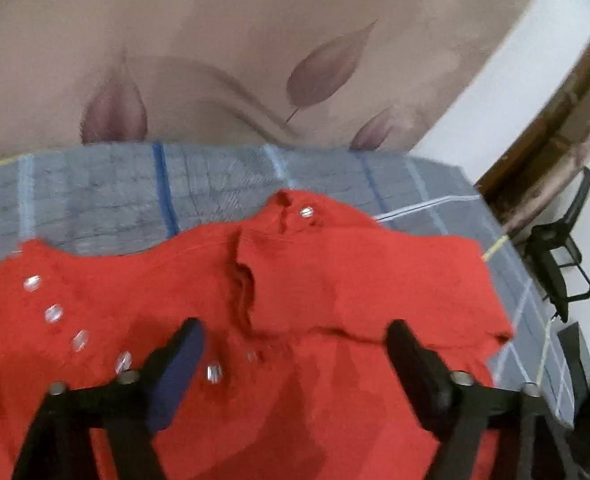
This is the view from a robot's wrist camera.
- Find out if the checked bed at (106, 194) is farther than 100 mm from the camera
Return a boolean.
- true
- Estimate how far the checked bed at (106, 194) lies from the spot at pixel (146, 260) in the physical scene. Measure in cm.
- Straight line: 5.5 cm.
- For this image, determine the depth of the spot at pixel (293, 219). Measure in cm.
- I'd say 19.4 cm.
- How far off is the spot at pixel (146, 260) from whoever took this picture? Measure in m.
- 0.134 m or so.
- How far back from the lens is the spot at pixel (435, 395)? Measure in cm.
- It's 6.5 cm away.
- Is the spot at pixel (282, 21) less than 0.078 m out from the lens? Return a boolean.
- false
